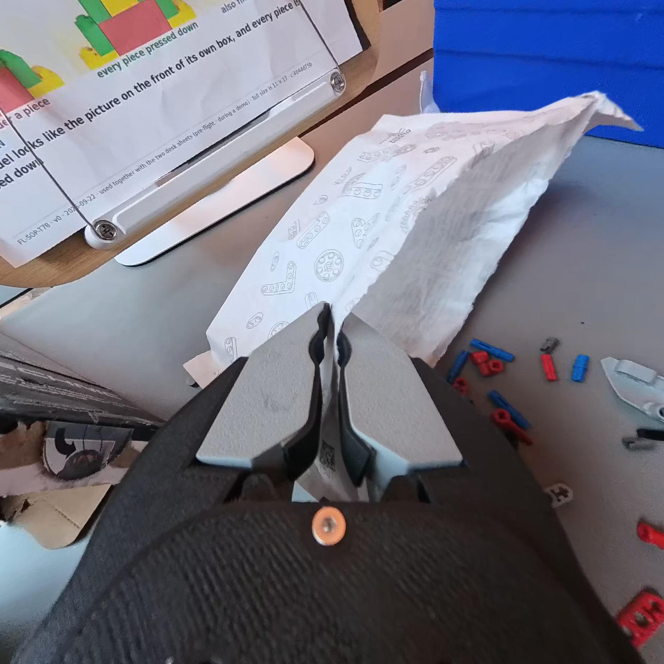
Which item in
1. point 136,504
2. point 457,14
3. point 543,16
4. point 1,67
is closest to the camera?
point 136,504

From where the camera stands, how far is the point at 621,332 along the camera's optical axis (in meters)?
0.164

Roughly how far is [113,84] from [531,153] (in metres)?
0.235

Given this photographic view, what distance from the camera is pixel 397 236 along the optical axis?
0.382 ft

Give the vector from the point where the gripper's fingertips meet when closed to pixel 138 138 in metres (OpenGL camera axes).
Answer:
(-0.118, 0.104, -0.018)

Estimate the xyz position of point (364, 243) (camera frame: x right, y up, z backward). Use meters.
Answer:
(0.016, 0.044, -0.139)

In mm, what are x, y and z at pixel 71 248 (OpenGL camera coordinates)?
(-165, 53, -177)

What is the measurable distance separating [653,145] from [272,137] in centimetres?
29.8

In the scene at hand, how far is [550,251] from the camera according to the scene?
0.645ft

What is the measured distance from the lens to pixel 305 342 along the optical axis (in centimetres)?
10.3

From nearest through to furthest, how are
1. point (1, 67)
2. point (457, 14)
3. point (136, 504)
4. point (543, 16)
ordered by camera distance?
point (136, 504) → point (1, 67) → point (543, 16) → point (457, 14)

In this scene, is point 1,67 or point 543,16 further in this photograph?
point 543,16

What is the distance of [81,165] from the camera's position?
0.163 meters

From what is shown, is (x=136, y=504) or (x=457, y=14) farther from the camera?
(x=457, y=14)

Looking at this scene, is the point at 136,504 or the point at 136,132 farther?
the point at 136,132

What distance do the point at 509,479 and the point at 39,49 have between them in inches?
10.82

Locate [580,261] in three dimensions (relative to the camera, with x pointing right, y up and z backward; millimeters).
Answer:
(169, 48, -189)

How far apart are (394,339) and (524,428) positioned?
0.274 feet

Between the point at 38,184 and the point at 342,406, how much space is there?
0.699 feet

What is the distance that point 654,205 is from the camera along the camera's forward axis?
0.651 ft

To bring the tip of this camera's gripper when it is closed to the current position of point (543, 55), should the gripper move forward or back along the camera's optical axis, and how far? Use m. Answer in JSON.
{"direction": "forward", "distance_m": 0.062}

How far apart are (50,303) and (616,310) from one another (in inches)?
17.54

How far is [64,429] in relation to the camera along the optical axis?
0.343 feet

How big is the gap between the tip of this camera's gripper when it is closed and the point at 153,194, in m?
0.131

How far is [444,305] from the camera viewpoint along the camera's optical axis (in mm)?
174

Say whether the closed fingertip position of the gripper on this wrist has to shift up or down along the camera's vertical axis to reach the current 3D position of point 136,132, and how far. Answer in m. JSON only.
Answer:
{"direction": "up", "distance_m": 0.106}

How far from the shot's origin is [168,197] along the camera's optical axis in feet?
0.578
